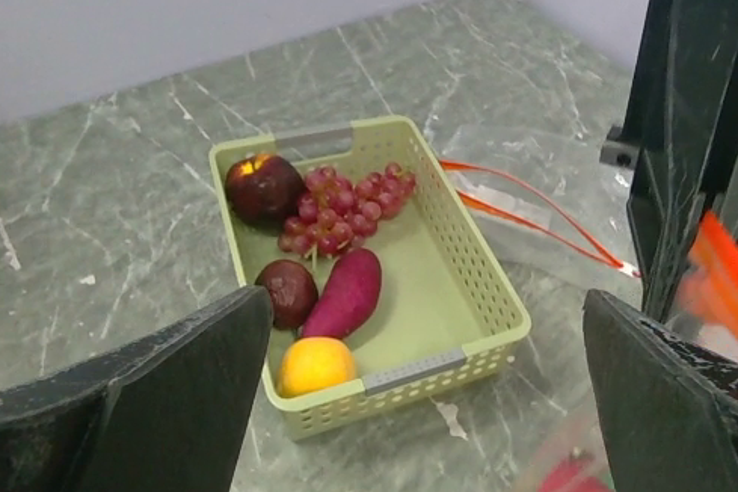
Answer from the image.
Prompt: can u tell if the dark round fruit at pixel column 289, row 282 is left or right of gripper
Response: left

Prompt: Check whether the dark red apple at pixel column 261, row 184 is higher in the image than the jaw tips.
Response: yes

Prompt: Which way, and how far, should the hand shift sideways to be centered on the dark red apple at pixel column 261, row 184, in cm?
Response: left 18.0 cm

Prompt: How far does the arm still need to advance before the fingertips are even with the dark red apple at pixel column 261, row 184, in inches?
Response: roughly 11.8 in

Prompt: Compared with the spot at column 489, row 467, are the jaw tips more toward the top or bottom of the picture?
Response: top

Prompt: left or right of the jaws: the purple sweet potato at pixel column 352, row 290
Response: left

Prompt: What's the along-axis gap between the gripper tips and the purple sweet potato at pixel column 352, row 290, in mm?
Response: roughly 212 mm

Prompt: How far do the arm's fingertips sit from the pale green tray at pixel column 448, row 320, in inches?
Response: roughly 16.6 in

